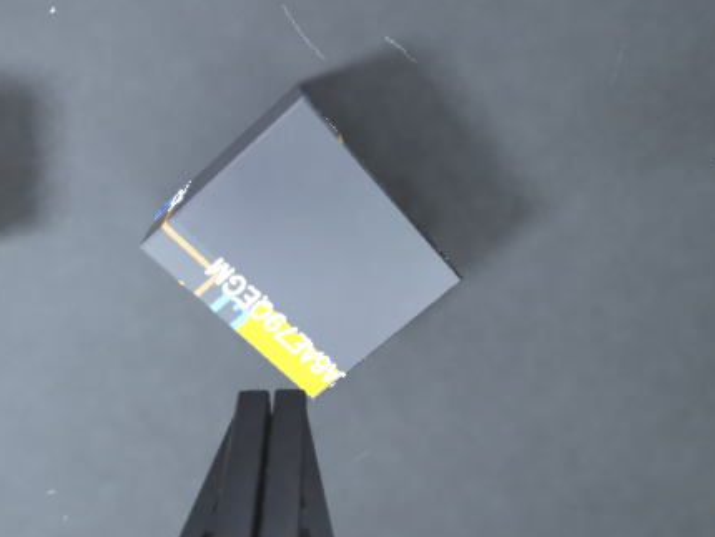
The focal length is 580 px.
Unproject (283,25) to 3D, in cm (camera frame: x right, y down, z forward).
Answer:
(-2.0, -6.5, 15.2)

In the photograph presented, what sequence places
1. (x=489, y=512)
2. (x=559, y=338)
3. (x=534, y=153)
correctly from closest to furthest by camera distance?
(x=534, y=153)
(x=559, y=338)
(x=489, y=512)

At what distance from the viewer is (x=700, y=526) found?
255 millimetres

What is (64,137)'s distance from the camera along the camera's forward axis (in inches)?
6.08

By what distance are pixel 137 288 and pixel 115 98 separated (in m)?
0.057

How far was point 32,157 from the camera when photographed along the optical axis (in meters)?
0.155

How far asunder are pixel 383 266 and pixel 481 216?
0.161 ft

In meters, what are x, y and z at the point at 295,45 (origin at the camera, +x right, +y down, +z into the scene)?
(-0.017, -0.061, 0.155)

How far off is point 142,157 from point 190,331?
57 mm

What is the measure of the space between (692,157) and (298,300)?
135mm

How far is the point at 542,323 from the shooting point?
0.665 feet

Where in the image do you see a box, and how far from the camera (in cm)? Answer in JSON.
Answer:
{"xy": [300, 246], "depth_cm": 14.4}

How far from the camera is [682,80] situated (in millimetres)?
176

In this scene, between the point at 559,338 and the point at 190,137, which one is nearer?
the point at 190,137

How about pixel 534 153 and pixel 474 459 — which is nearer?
pixel 534 153

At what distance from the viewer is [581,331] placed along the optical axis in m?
0.206

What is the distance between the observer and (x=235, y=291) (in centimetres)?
14.6

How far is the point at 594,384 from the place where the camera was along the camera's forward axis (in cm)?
21.7
